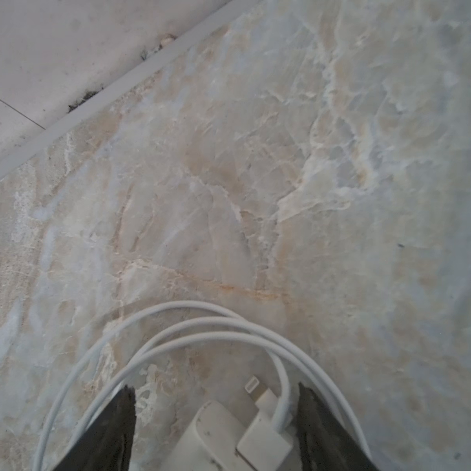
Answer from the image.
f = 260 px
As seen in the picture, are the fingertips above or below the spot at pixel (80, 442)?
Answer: above
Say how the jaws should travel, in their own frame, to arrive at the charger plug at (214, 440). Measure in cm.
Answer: 0.1 centimetres to the right, 0.2 centimetres down, 1.1 centimetres back
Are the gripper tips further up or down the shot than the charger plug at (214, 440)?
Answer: up
